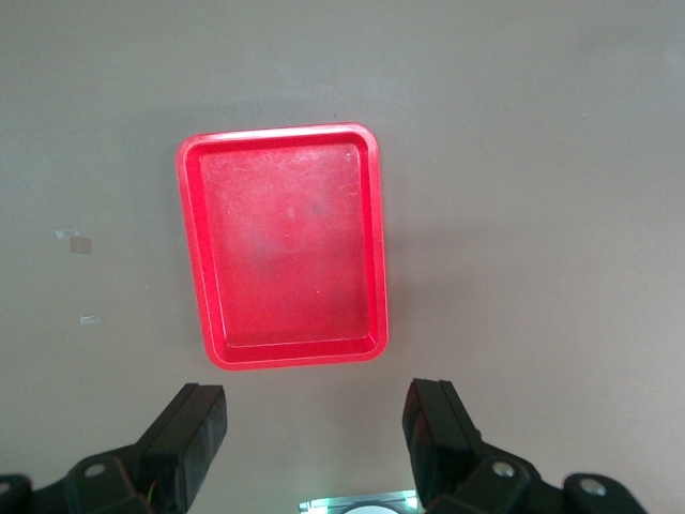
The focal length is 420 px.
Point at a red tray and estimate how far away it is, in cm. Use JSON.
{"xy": [282, 202], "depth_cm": 57.6}
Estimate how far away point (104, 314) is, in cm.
61.2
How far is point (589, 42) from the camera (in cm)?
53.6
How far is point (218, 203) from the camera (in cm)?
57.5
